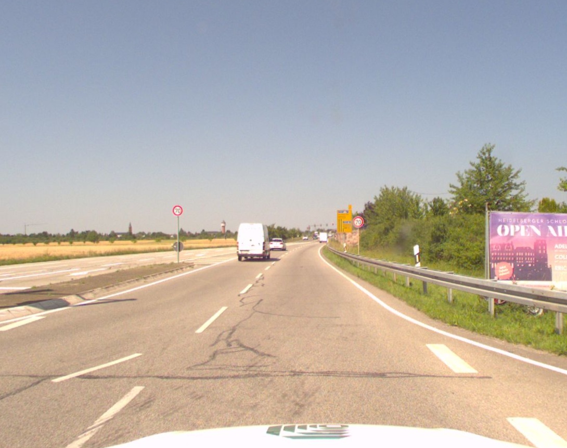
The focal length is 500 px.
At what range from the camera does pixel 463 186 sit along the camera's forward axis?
30.3 m

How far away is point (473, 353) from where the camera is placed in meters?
6.42

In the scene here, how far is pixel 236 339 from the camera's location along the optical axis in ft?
25.2

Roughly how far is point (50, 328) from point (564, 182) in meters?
19.7

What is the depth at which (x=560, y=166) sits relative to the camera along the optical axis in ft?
68.1

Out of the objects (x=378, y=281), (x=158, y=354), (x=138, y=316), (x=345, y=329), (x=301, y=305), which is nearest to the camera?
(x=158, y=354)

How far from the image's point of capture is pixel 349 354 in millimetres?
6554

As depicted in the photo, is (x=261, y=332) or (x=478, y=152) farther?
(x=478, y=152)

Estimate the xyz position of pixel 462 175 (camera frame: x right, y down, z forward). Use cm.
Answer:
(1098, -288, 3036)

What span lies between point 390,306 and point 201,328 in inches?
174

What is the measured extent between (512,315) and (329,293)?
5.61m

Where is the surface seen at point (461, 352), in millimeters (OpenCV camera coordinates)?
(2370, 1687, 6581)

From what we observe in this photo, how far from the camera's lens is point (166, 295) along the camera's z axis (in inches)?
541

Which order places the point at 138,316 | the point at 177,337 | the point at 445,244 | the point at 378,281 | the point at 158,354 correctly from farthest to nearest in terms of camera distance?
1. the point at 445,244
2. the point at 378,281
3. the point at 138,316
4. the point at 177,337
5. the point at 158,354

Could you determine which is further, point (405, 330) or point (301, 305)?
point (301, 305)

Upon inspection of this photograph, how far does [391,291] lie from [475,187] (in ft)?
57.0

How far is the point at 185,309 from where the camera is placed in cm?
1094

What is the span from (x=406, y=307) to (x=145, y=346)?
594cm

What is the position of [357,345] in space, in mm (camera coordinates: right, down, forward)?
(1055, 1684, 6984)

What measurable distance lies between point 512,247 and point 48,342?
9304mm

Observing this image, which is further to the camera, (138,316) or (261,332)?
(138,316)

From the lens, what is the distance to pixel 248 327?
8.76 meters

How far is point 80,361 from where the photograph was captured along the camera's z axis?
21.3ft
